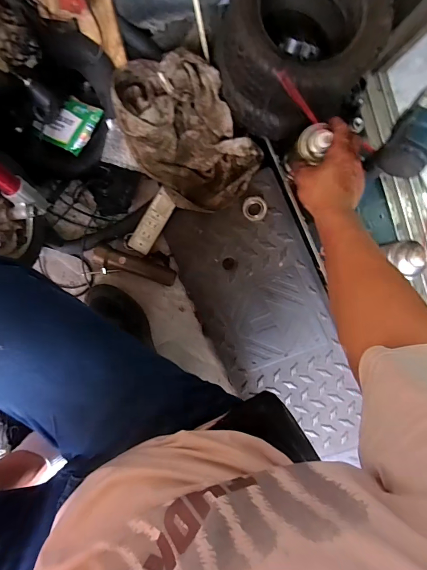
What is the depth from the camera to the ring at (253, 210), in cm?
72.8
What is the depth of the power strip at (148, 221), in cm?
75.8
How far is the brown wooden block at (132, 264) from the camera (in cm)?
76.5
